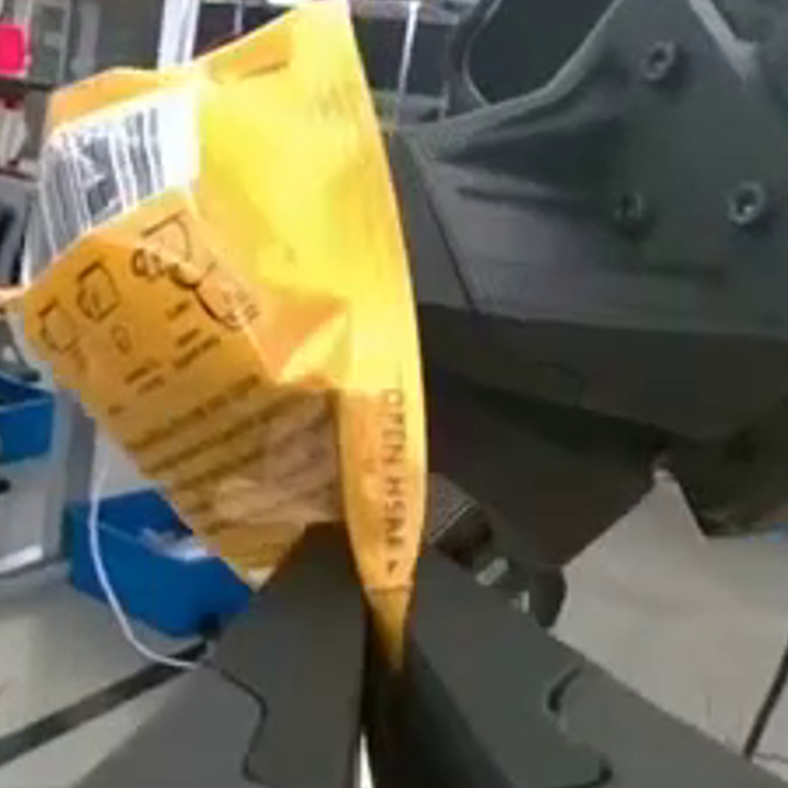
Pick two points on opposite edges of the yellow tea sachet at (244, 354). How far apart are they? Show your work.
Actual size ≈ 3.5 cm
Opposite edges: (74, 392), (416, 316)
Apparent size = √((416 − 74)² + (392 − 316)²) = 350 px
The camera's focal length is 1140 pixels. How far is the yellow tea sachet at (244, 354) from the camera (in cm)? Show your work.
Distance from the camera = focal length × actual size ÷ apparent size = 1140 × 3.5 ÷ 350 = 11.4 cm
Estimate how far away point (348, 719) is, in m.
0.069
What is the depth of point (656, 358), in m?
0.133
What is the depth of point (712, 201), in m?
0.139
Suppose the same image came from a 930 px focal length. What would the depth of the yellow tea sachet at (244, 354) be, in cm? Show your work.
Distance from the camera = focal length × actual size ÷ apparent size = 930 × 3.5 ÷ 350 = 9.3 cm
